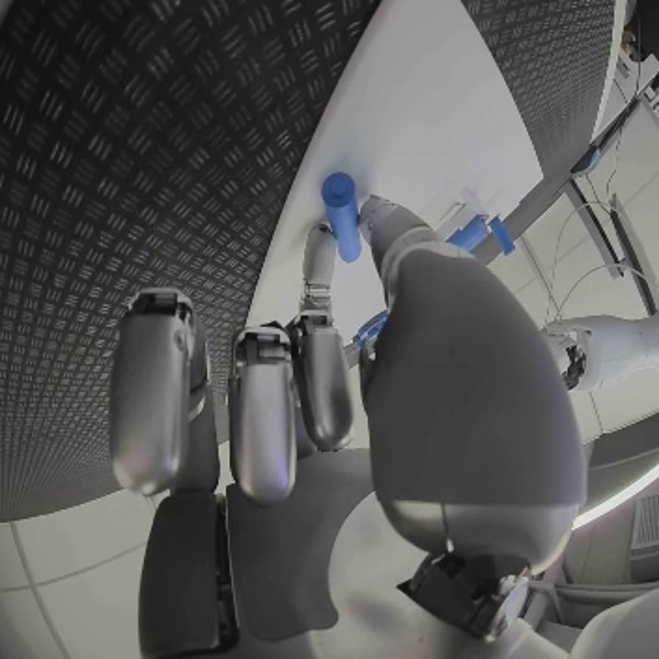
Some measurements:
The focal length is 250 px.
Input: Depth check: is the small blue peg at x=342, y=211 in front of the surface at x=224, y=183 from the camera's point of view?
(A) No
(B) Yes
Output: (A)
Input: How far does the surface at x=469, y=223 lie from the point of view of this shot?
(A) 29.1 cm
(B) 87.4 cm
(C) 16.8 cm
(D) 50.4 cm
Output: (C)
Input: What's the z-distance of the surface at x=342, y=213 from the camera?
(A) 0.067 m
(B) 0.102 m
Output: (B)
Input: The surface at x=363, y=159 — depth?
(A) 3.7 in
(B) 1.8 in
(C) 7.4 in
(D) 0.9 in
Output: (A)
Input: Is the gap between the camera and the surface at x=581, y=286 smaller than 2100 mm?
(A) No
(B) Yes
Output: (B)
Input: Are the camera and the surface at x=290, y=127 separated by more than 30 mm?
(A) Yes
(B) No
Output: (A)
